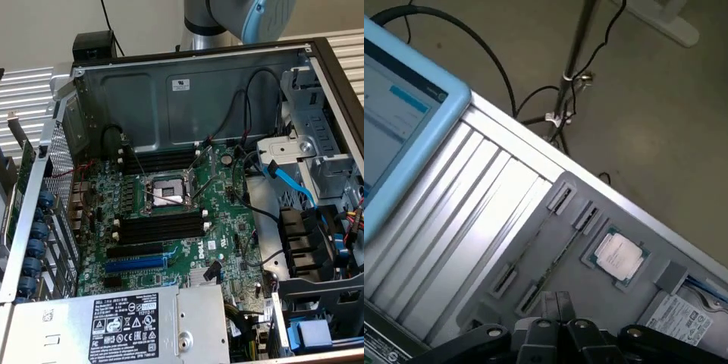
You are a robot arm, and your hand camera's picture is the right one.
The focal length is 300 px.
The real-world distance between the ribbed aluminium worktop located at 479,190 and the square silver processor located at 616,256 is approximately 0.172 m.
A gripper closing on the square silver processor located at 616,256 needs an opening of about 0.051 m.
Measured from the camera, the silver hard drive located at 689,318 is 0.267 m away.
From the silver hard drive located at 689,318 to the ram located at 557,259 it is 0.136 m.
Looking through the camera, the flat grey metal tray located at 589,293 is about 0.338 m away.
